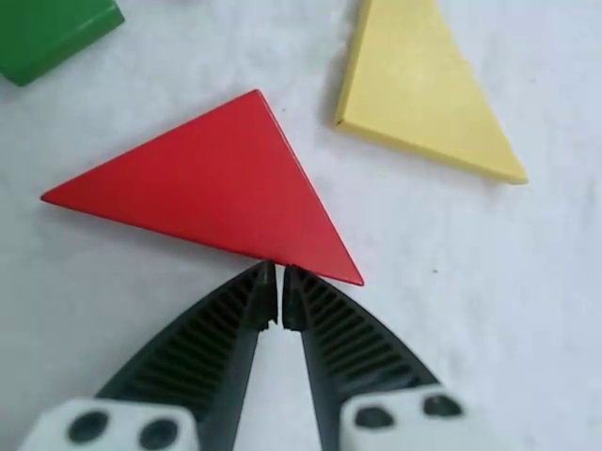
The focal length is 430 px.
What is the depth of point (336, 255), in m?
0.133
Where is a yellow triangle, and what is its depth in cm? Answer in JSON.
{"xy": [423, 94], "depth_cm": 13.9}
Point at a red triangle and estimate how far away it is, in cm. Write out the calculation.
Position in the image: (208, 188)
Endpoints: (201, 243), (241, 95)
Apparent size = sqrt((241 - 201)^2 + (243 - 95)^2) = 153 px
Actual size: about 4.6 cm
Distance from the camera = focal length * actual size / apparent size = 430 * 4.6 / 153 = 12.9 cm
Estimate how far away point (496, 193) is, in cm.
15.4
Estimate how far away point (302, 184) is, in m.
0.131
